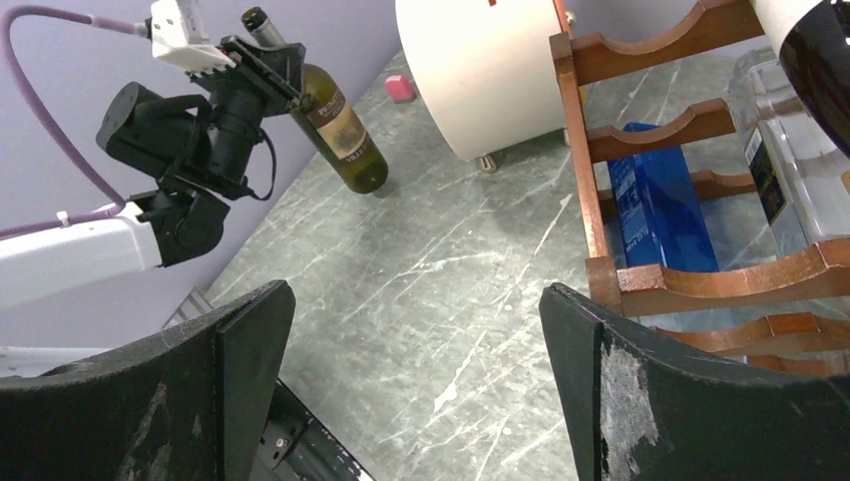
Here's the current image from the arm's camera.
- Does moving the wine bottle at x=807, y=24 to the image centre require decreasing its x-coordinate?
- yes
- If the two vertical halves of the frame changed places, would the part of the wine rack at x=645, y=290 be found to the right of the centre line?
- no
